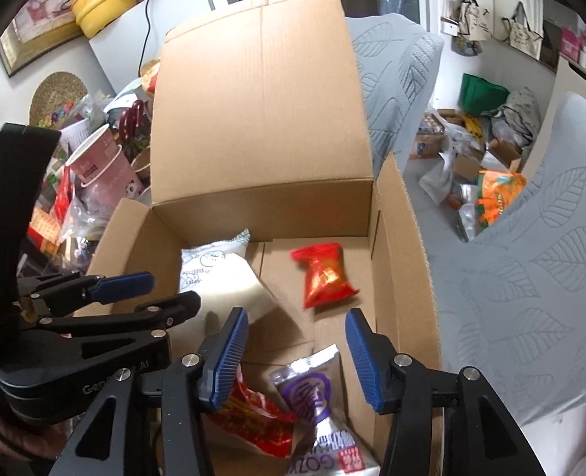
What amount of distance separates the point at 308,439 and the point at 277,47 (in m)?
0.327

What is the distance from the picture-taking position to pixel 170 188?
227 mm

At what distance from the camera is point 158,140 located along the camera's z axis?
22.2 cm

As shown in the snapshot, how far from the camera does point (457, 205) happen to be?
1.022 metres

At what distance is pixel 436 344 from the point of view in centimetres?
8.4

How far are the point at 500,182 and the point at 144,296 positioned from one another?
4.316ft

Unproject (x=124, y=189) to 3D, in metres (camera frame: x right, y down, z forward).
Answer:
(-0.248, -0.075, 0.290)

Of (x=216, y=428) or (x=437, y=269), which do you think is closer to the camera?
(x=216, y=428)

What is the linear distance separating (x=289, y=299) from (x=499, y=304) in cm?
37.2

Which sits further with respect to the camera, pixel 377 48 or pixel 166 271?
pixel 377 48

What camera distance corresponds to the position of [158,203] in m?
0.234

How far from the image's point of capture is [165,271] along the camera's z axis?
25.1 cm

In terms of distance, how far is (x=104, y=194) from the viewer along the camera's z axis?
260mm

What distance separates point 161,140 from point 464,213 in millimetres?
1164

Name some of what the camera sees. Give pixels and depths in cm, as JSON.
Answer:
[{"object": "red foil packet", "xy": [325, 275], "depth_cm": 20.9}, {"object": "orange snack bag", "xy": [498, 196], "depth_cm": 81.1}, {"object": "white printed packet", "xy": [211, 259], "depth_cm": 22.9}]

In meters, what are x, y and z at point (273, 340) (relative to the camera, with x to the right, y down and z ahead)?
(-0.019, 0.097, 0.214)

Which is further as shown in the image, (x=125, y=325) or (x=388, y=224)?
(x=388, y=224)

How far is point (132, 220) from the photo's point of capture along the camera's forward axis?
0.700 feet
